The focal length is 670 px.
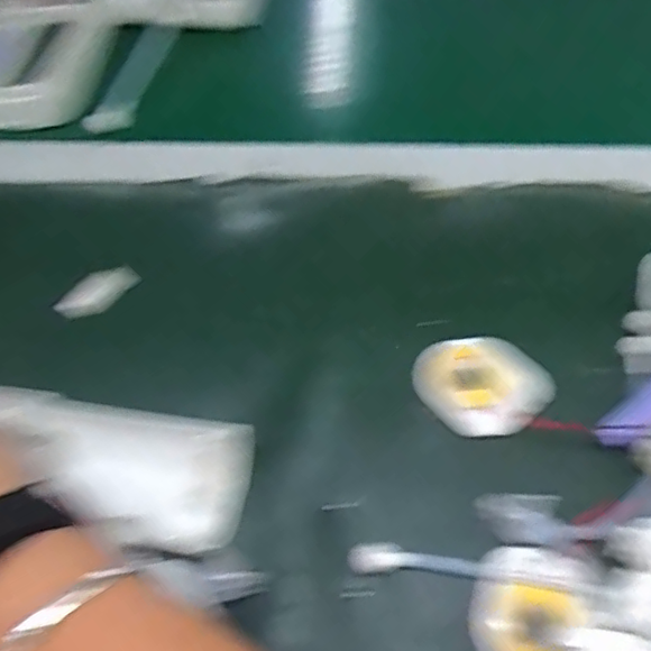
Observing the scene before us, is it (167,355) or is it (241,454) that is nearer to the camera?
(241,454)

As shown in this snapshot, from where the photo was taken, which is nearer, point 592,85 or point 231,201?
point 231,201

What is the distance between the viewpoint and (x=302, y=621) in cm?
32.9

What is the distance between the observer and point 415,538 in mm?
341

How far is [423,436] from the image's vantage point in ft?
1.217

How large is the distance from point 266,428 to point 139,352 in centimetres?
9.5

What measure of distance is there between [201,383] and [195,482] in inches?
3.13

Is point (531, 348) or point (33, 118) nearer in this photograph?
point (531, 348)

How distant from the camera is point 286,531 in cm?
34.7

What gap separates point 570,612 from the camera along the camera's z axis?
12.10 inches

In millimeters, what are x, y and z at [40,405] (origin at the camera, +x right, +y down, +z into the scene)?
(-145, 41, 351)

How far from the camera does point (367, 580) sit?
1.091 ft

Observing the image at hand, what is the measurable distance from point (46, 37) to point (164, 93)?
0.361ft

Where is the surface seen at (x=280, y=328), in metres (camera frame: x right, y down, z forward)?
(-0.028, 0.002, 0.415)

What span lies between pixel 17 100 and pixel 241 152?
6.50 inches

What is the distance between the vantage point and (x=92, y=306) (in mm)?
423

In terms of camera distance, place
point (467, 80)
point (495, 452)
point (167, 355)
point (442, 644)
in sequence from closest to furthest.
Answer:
point (442, 644), point (495, 452), point (167, 355), point (467, 80)

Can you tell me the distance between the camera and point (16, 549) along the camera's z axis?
0.254 meters

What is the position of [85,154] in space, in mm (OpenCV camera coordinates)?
(-167, -120, 484)

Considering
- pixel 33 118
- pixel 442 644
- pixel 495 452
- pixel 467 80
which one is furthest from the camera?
pixel 467 80

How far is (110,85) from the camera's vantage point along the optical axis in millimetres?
509

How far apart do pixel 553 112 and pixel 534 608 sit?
2.658 feet

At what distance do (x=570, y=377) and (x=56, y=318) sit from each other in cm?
31.0
